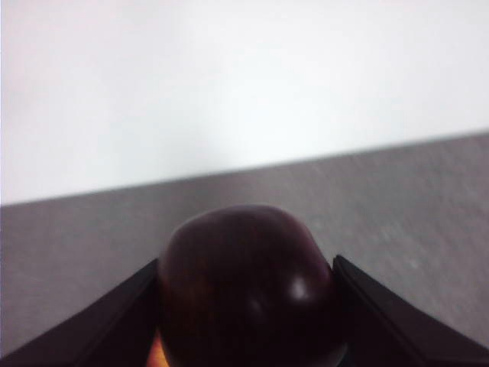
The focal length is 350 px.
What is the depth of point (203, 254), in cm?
9.6
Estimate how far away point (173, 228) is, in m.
0.64
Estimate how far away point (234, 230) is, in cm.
10.0
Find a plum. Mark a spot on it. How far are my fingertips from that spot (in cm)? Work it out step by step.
Where the fingertips would meet: at (252, 267), depth ≈ 12.3 cm
Plum: at (248, 287), depth ≈ 8.7 cm
Forward = object depth - fingertip depth = 8.7 - 12.3 = -3.6 cm
Right of the fingertips ≈ -0.1 cm
Down from the fingertips ≈ -0.4 cm
Distance = sqrt(forward^2 + right^2 + down^2) = sqrt((-3.6)^2 + (-0.1)^2 + (-0.4)^2) = 3.6 cm
